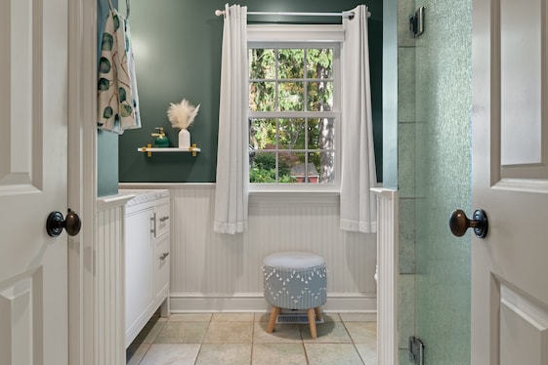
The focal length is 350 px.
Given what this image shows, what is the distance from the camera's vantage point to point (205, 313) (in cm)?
280

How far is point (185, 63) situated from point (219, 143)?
0.74 meters

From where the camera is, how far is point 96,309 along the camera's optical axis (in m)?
1.22

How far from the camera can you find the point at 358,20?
2707 mm

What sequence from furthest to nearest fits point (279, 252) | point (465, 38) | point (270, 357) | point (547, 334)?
point (279, 252) > point (270, 357) > point (465, 38) > point (547, 334)

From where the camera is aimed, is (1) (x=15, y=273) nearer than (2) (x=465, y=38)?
Yes

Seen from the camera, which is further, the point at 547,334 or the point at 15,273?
the point at 15,273

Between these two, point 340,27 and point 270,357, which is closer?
point 270,357

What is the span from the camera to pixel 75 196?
106cm

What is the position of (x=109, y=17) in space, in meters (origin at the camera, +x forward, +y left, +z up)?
(1.33, 0.64, 0.64)

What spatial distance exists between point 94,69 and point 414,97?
1.26 meters

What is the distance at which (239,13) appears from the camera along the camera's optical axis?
2.68 meters

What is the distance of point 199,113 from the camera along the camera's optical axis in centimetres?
283

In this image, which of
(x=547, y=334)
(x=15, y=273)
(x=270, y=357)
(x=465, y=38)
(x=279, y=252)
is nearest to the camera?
(x=547, y=334)

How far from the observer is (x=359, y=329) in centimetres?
256

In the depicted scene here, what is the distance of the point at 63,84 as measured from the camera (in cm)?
101

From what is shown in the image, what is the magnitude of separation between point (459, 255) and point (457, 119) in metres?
0.45

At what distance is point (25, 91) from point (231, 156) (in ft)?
6.09

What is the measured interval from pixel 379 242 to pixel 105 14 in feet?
5.26

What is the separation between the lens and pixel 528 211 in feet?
2.04

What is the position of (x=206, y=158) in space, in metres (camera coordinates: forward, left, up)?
(2.85, 0.55, 0.20)

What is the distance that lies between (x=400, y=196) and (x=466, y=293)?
494mm

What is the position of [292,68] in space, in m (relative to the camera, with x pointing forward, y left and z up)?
(2.93, -0.15, 0.95)
